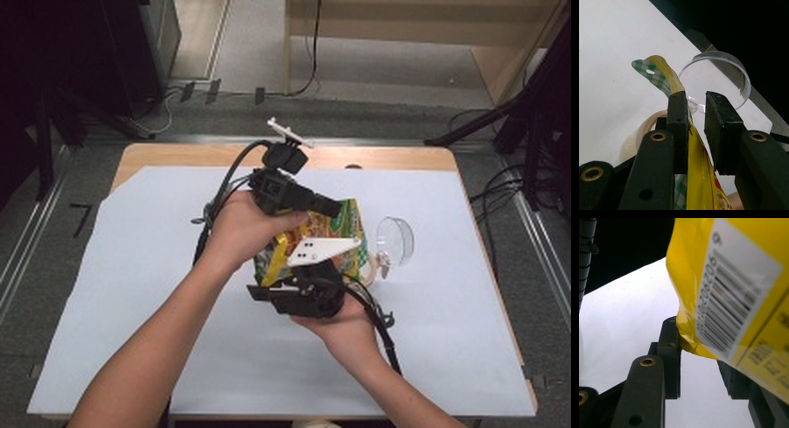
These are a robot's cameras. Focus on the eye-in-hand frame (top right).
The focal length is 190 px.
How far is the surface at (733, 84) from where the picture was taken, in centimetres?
The depth of the surface at (733, 84) is 21.6 centimetres.
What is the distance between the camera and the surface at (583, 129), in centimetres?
In this image, the depth of the surface at (583, 129) is roughly 26.0 centimetres.
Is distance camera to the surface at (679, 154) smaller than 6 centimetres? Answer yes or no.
No
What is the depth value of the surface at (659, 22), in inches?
From where the picture was taken, the surface at (659, 22) is about 16.7 inches away.
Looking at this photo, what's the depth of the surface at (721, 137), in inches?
From the lens, the surface at (721, 137) is about 3.2 inches away.
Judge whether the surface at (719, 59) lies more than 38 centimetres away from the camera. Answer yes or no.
No
